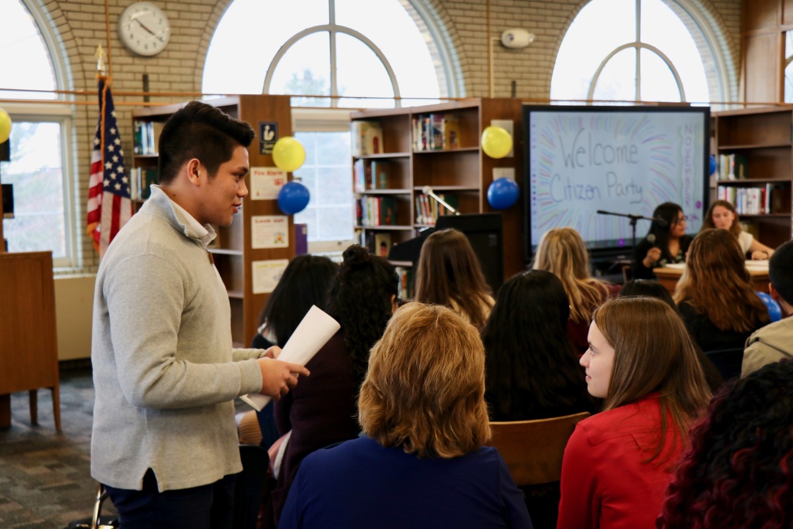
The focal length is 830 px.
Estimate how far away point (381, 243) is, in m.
8.586
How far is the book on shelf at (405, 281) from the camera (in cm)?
752.0
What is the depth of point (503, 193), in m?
6.836
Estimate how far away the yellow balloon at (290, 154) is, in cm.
616.0
